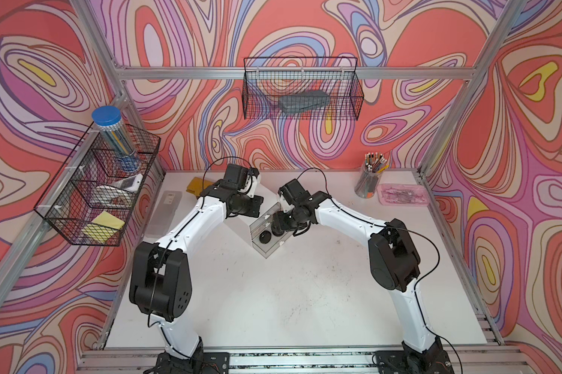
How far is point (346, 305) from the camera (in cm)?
86.6
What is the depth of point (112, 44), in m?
0.849
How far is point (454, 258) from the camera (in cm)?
98.2
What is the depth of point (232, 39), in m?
0.860
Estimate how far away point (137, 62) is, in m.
0.892
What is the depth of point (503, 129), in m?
0.817
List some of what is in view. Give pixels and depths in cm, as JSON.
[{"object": "clear plastic box", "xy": [170, 200], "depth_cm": 109.0}, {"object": "dark object in back basket", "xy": [312, 98], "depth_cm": 89.2}, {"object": "blue lid pencil jar", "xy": [109, 119], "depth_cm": 71.1}, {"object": "white item in left basket", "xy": [132, 184], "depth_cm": 74.2}, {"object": "mesh pen holder cup", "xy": [367, 183], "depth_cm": 108.4}, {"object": "yellow sticky notes", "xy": [104, 226], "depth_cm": 63.7}]
